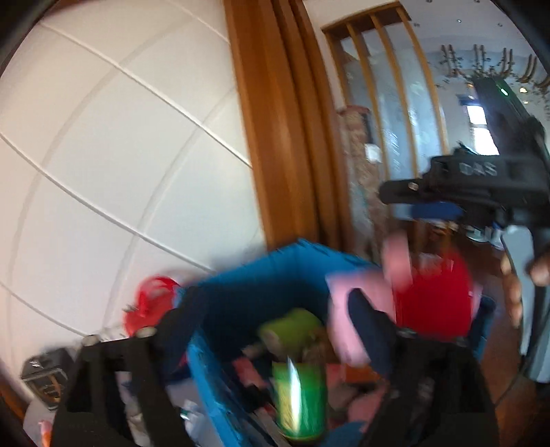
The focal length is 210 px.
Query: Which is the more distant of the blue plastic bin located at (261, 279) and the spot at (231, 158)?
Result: The spot at (231, 158)
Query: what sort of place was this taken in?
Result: indoor room with wood trim
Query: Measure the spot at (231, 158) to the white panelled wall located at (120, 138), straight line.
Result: ~40.9 centimetres
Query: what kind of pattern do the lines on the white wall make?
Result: large diamond-like panels
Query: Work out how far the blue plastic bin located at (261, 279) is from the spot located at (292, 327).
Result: ~16.3 centimetres
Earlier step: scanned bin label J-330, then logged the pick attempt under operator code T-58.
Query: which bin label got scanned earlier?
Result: The scanned bin label was J-330.
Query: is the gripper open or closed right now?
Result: The gripper looks open, with its dark fingers spread apart.
